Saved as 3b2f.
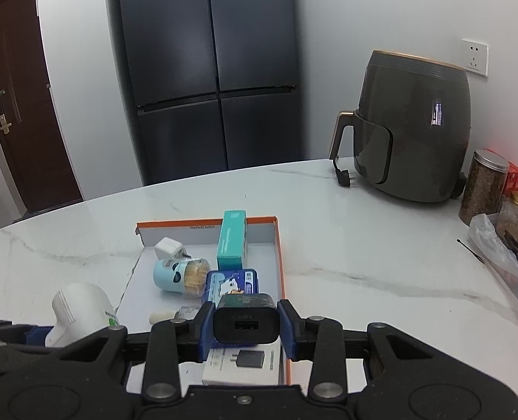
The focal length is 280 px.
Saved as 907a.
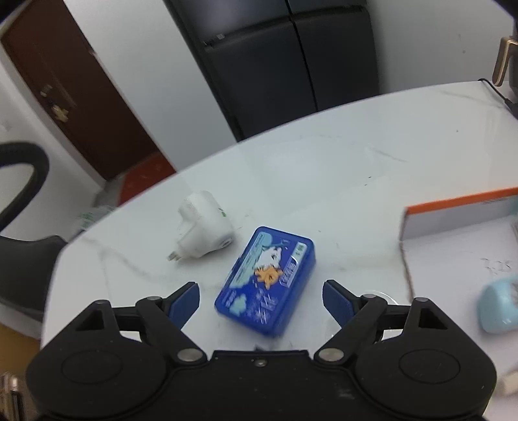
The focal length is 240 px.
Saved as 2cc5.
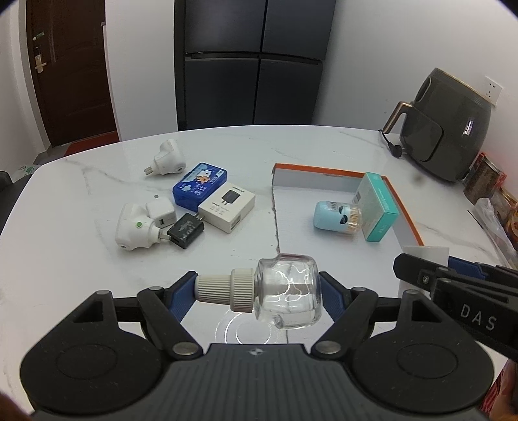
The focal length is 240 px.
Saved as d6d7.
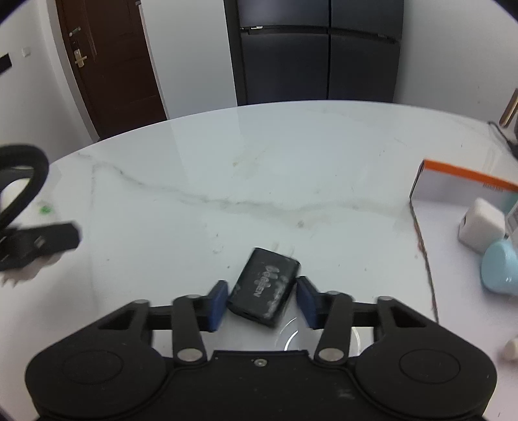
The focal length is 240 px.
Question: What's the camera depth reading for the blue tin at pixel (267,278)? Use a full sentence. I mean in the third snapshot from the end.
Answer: The camera sees the blue tin at pixel (267,278) at a depth of 7.6 inches.

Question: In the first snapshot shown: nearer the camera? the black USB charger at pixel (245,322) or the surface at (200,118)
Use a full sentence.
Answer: Checking the black USB charger at pixel (245,322) against the surface at (200,118), the one with less depth is the black USB charger at pixel (245,322).

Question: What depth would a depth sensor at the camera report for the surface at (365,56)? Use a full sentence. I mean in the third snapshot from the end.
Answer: The camera is separated from the surface at (365,56) by 35.9 inches.

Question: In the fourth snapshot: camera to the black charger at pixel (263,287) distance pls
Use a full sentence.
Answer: The range from the camera to the black charger at pixel (263,287) is 5.5 inches.

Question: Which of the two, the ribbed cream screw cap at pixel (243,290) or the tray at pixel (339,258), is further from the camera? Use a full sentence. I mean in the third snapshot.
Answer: For the ribbed cream screw cap at pixel (243,290) versus the tray at pixel (339,258), the deeper object is the tray.

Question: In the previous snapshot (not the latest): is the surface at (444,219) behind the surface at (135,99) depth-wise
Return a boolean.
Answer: false

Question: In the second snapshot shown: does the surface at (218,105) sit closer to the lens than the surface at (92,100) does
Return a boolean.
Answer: true

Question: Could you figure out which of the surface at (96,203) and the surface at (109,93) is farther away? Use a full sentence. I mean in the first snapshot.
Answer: Comparing the surface at (96,203) with the surface at (109,93), the object at greater depth is the surface at (109,93).

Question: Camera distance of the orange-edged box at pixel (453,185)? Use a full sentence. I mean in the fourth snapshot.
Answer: The depth of the orange-edged box at pixel (453,185) is 7.4 inches.

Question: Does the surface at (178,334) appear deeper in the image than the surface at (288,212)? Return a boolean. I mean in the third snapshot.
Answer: false

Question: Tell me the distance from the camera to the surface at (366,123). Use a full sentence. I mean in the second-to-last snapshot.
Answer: The distance between the lens and the surface at (366,123) is 43.5 inches.

